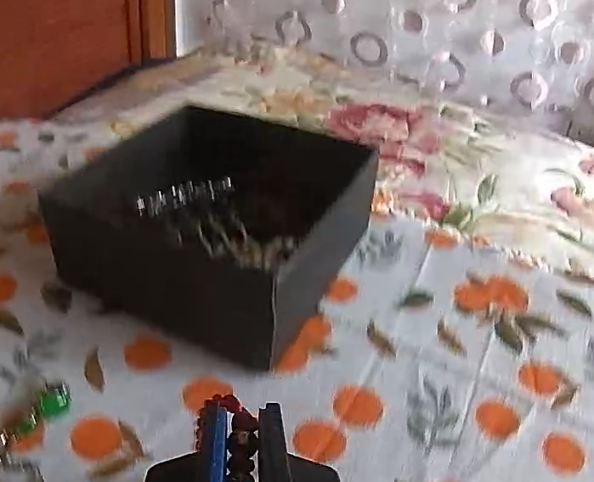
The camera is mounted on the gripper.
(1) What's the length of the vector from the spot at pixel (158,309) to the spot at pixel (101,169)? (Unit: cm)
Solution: 8.7
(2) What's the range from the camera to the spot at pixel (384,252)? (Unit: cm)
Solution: 29.7
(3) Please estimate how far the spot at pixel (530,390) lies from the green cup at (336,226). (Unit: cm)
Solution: Not found
